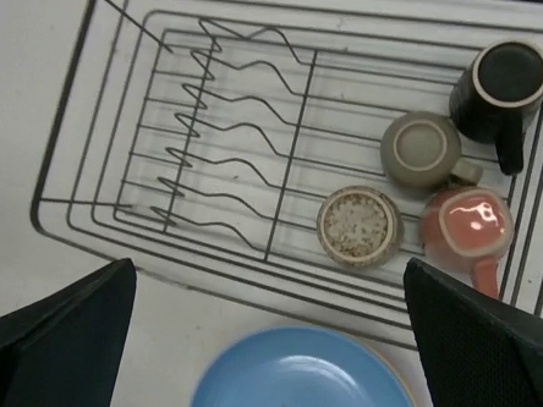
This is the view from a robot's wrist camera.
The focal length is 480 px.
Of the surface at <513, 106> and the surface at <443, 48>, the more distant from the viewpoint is the surface at <443, 48>.
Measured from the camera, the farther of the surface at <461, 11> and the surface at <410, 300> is the surface at <461, 11>.
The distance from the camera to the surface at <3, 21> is 59.8 cm.
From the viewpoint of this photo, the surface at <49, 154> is 42.1 cm away.
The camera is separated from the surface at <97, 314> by 11.5 cm.
